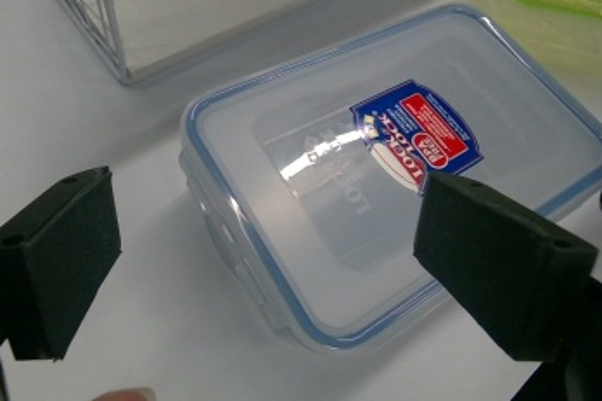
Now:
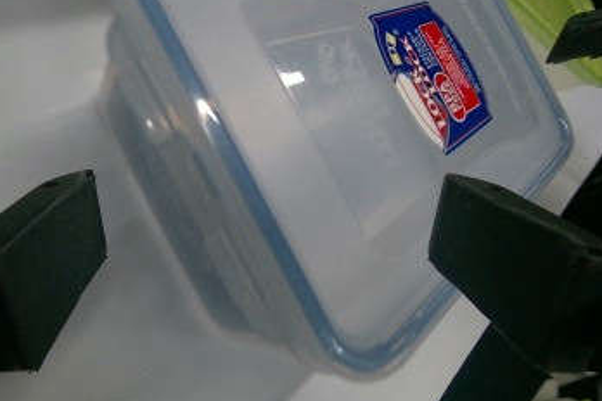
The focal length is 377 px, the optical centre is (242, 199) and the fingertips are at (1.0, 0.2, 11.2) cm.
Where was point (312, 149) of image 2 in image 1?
[300, 209]
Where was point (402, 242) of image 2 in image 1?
[373, 262]
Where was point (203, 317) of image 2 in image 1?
[266, 329]
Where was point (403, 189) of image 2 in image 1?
[376, 226]
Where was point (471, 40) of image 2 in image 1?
[464, 96]
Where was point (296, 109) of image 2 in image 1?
[287, 184]
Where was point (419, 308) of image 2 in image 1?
[394, 308]
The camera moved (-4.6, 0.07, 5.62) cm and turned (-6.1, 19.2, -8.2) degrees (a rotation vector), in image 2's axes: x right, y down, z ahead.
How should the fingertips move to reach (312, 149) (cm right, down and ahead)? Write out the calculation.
In image 1: (300, 209)
Lens distortion: small
Without the rotation = (300, 209) rotated by (6.1, -19.2, 8.2) degrees = (174, 168)
Shift in x = 174 − 312 = -138 px
Pixels from centre = 174 − 242 = -68 px
Depth = (focal length × move right − pixels from centre × move ahead) / shift = (377 × (-4.6) − (-68) × 5.62) / (-138) = (-1734.2 − (-382.16)) / (-138) = -1352.04 / (-138) = 9.8 cm
Right of the camera = (x − centre x) × depth / focal length = (312 − 242) × 9.8 / 377 = 1.8 cm
Down from the camera = (y − centre y) × depth / focal length = (149 − 199) × 9.8 / 377 = -1.3 cm
Offset = (right, down, depth) − fingertips = (1.8, -1.3, 9.8) − (1.0, 0.2, 11.2) = (0.8, -1.5, -1.4) cm
Between the fingers? no
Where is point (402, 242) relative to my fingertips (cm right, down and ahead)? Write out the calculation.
In image 1: (373, 262)
Lens distortion: small
Without the rotation = (373, 262) rotated by (6.1, -19.2, 8.2) degrees = (235, 227)
Shift in x = 235 − 402 = -167 px
Pixels from centre = 235 − 242 = -7 px
Depth = (focal length × move right − pixels from centre × move ahead) / shift = (377 × (-4.6) − (-7) × 5.62) / (-167) = (-1734.2 − (-39.34)) / (-167) = -1694.86 / (-167) = 10.1 cm
Right of the camera = (x − centre x) × depth / focal length = (402 − 242) × 10.1 / 377 = 4.3 cm
Down from the camera = (y − centre y) × depth / focal length = (242 − 199) × 10.1 / 377 = 1.2 cm
Offset = (right, down, depth) − fingertips = (4.3, 1.2, 10.1) − (1.0, 0.2, 11.2) = (3.3, 1.0, -1.1) cm
Between the fingers? maybe
